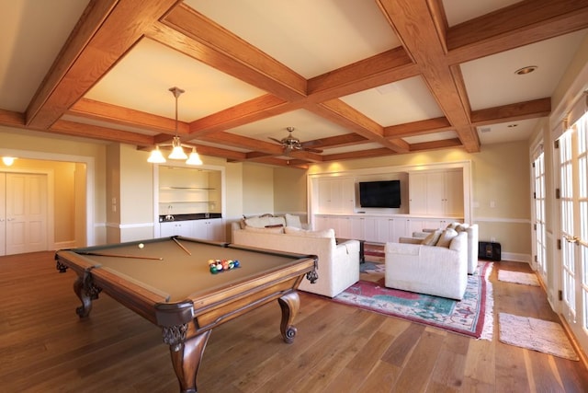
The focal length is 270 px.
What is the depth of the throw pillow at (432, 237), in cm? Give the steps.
Opposite edges: (439, 228), (430, 246)
True size ≈ 27.6 cm
Size in pixels = √((439 − 430)² + (246 − 228)²) = 20 px
Depth = focal length × true size ÷ size in pixels = 270 × 27.6 ÷ 20 = 372.6 cm
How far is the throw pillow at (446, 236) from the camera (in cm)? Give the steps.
Opposite edges: (453, 228), (440, 247)
True size ≈ 29.8 cm
Size in pixels = √((453 − 440)² + (247 − 228)²) = 23 px
Depth = focal length × true size ÷ size in pixels = 270 × 29.8 ÷ 23 = 349.8 cm
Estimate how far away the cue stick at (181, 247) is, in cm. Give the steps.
Opposite edges: (172, 237), (191, 255)
True size ≈ 32.0 cm
Size in pixels = √((191 − 172)² + (255 − 237)²) = 26 px
Depth = focal length × true size ÷ size in pixels = 270 × 32.0 ÷ 26 = 332.3 cm
